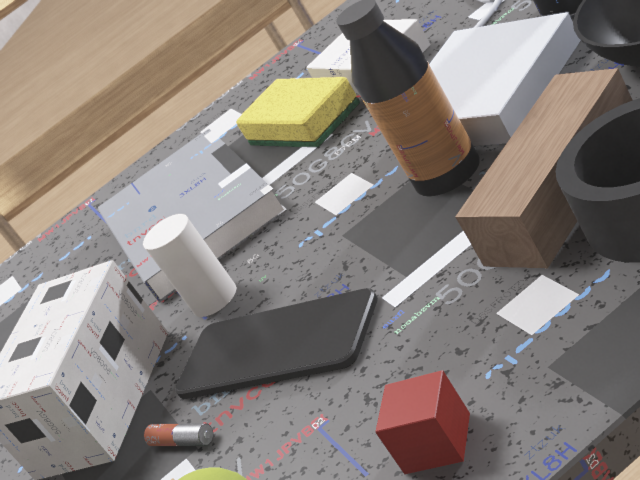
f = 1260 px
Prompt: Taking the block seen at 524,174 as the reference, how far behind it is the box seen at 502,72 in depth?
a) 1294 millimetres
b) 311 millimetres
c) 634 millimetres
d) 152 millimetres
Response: d)

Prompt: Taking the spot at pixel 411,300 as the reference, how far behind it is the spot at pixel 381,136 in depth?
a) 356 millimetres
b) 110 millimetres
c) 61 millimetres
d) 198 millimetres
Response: d)

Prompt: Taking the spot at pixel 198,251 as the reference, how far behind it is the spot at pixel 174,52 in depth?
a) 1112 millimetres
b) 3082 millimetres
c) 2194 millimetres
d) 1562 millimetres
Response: a)

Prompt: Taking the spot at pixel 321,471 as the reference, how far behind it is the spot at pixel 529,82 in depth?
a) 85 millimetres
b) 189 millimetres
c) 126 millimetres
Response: b)

